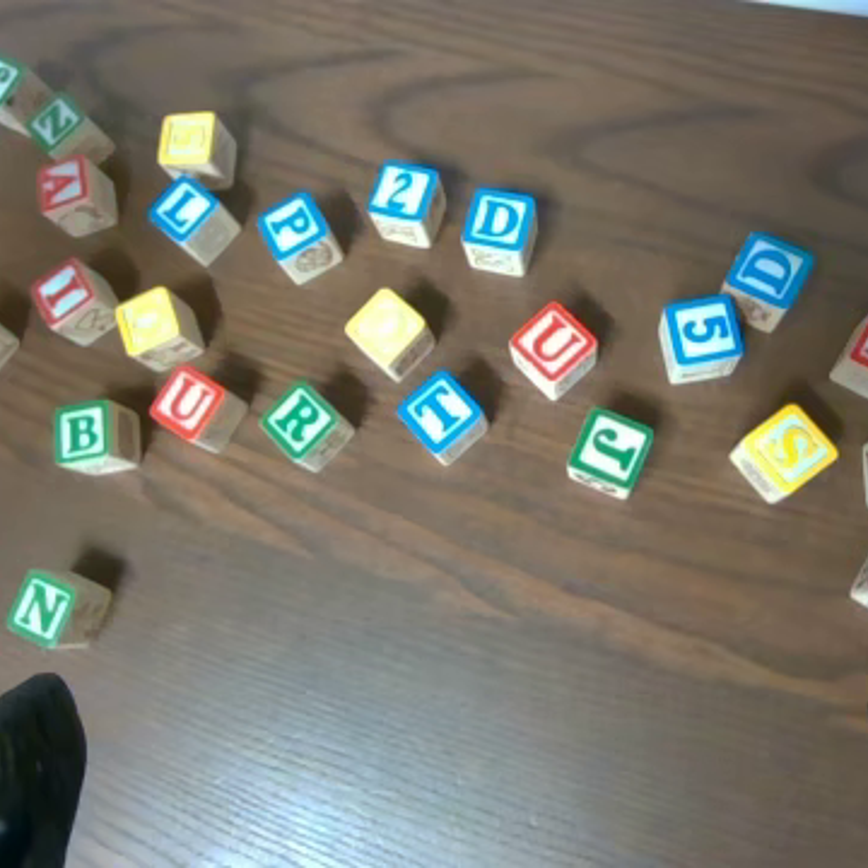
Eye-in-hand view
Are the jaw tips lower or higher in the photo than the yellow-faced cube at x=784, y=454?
The jaw tips are lower in the photo.
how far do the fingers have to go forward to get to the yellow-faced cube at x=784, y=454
Something like 0.228 meters.
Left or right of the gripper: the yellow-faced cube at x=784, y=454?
Right, no doubt.
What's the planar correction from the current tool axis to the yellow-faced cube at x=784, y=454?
Move 0.140 meters to the right and 0.077 meters down.
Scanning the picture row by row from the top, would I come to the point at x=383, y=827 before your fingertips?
No.
